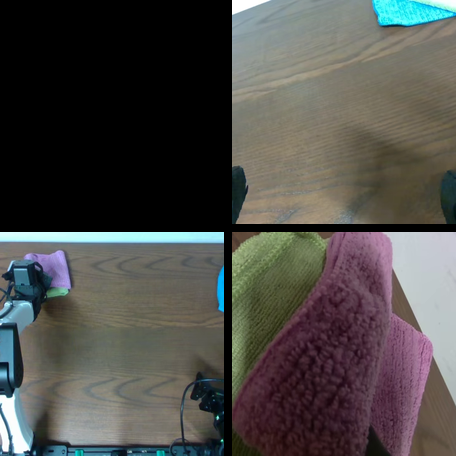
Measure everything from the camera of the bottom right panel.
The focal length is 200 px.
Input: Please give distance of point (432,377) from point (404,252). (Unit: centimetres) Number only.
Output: 17.0
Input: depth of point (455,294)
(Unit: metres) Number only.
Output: 0.251
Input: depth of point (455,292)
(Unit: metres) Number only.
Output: 0.251
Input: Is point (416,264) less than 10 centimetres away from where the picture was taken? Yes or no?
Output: no
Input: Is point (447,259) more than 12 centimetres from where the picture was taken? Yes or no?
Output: yes
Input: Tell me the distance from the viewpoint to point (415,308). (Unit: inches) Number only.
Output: 10.8
